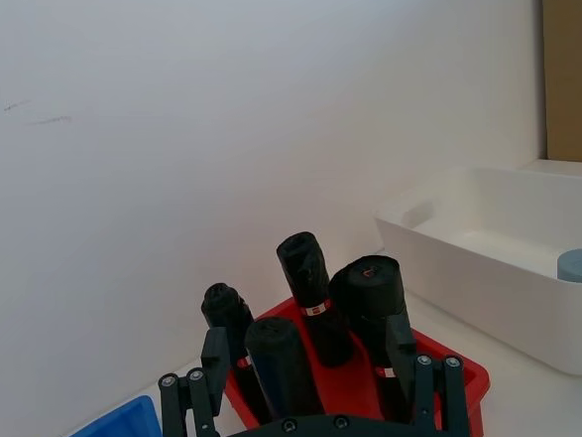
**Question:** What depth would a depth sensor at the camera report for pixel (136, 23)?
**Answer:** 428 millimeters

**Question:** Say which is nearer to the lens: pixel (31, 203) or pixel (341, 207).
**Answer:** pixel (31, 203)

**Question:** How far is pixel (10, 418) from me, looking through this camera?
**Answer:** 448 millimeters

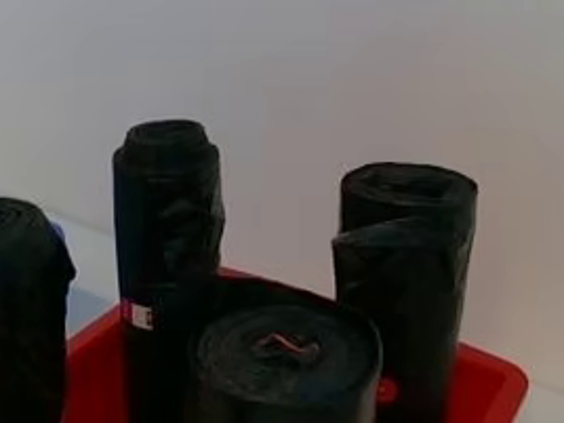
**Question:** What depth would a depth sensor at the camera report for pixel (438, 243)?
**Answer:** 264 millimeters

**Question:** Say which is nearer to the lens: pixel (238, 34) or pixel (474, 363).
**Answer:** pixel (474, 363)

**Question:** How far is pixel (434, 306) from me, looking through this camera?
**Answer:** 276 millimeters

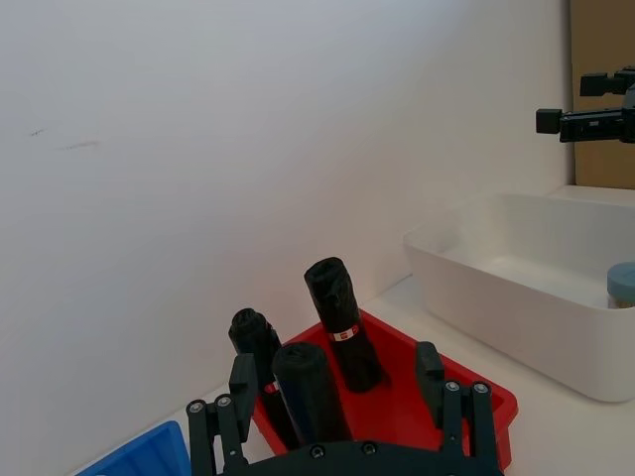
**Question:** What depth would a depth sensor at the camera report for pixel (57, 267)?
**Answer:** 418 millimeters

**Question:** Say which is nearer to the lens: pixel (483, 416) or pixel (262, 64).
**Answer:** pixel (483, 416)

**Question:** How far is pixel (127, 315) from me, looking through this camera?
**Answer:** 462 millimeters

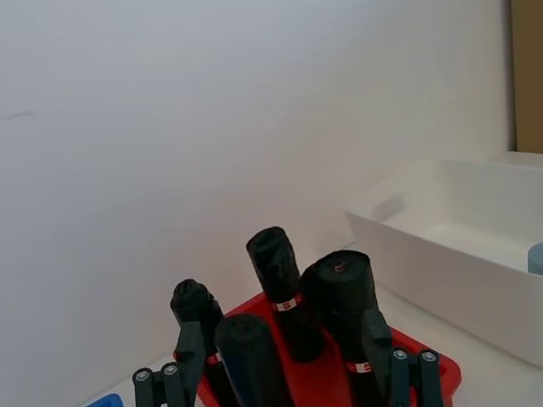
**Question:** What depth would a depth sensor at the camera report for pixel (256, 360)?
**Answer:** 276 millimeters

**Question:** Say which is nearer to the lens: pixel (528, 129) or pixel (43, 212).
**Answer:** pixel (43, 212)

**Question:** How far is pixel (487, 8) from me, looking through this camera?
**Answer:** 742 millimeters

